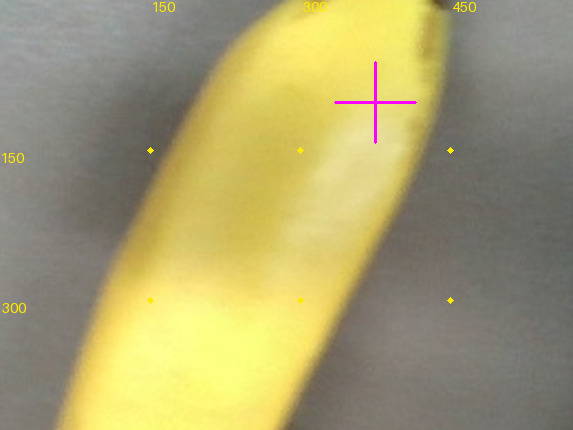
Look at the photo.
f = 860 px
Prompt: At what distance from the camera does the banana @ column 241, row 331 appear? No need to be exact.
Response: 13 cm

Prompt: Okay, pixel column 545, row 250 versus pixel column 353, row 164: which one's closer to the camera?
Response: pixel column 353, row 164

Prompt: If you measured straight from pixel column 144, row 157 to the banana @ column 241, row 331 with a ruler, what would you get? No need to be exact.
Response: 5 cm

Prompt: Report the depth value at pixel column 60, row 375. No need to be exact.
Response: 17 cm

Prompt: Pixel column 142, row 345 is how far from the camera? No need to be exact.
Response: 13 cm

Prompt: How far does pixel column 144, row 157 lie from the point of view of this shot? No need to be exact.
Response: 16 cm

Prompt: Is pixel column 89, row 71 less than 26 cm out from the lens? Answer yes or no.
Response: yes

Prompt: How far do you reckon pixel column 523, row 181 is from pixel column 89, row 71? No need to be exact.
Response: 8 cm

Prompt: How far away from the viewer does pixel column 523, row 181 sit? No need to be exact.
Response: 16 cm

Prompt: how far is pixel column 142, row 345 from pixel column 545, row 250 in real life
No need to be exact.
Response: 8 cm

